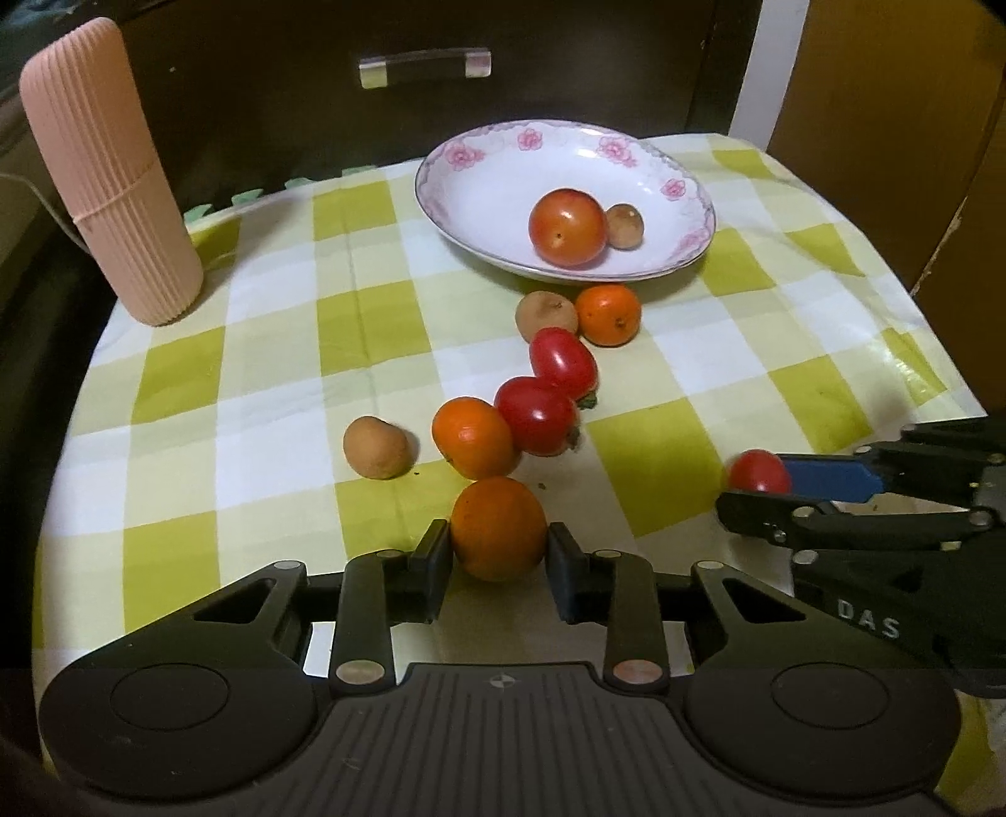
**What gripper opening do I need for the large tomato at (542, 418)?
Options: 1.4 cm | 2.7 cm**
2.7 cm

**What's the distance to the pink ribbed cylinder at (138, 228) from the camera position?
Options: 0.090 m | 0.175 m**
0.175 m

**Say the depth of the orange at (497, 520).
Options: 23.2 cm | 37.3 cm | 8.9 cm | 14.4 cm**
14.4 cm

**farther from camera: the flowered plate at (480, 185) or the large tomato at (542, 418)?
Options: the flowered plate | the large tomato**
the flowered plate

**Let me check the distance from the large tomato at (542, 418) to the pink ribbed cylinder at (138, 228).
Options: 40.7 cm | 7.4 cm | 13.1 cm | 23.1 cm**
23.1 cm

